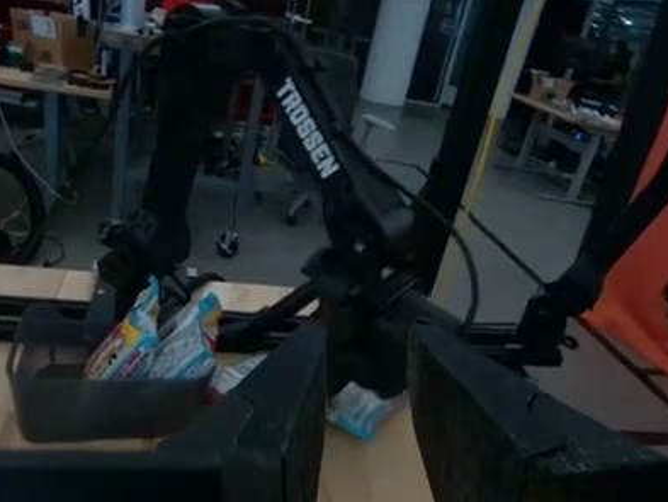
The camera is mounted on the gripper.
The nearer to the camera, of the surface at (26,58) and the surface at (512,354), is the surface at (512,354).
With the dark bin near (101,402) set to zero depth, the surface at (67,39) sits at 2.10 meters.
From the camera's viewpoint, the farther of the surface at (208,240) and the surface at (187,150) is the surface at (208,240).
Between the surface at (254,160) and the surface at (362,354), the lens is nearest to the surface at (362,354).
